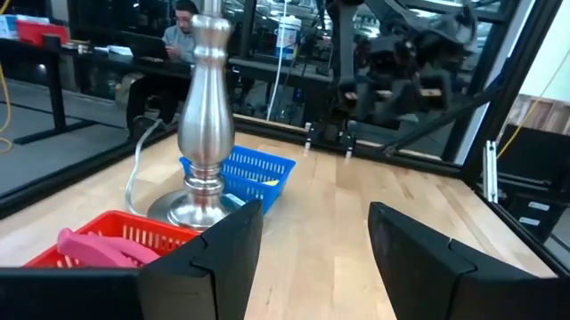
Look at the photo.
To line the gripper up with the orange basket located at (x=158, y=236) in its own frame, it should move 136mm to the left and 107mm down.
